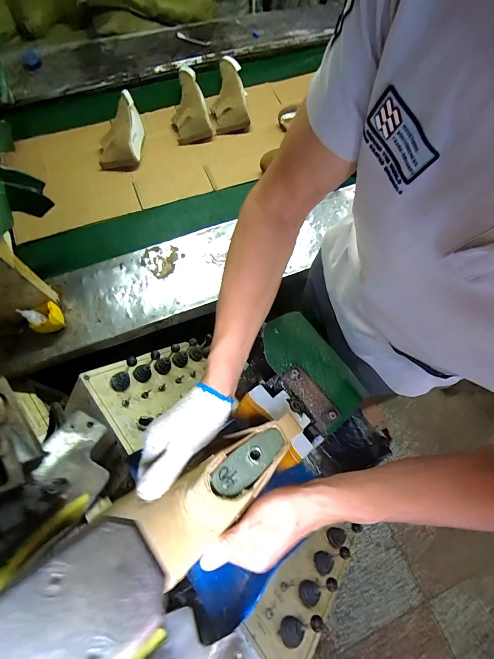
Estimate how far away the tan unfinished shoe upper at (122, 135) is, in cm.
107.9
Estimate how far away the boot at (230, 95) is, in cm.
110.9
